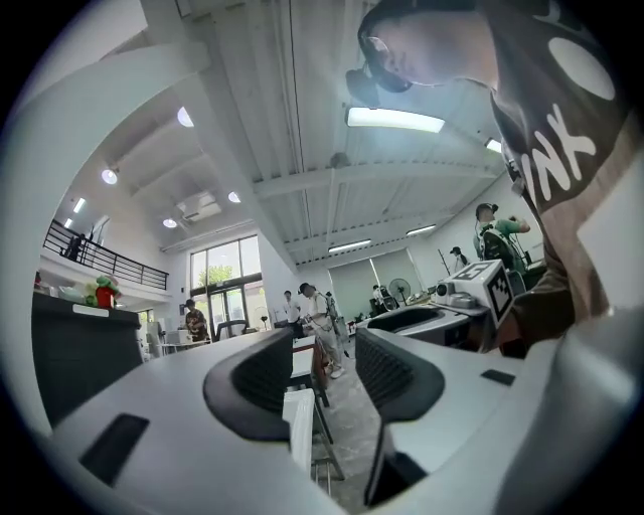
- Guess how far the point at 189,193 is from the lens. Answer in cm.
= 400.5
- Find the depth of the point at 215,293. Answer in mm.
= 4615
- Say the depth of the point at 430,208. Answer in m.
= 3.630
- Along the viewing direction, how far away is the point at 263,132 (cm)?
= 111.4
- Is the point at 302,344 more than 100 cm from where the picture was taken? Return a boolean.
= true
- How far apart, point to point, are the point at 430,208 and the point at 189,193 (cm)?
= 762.4
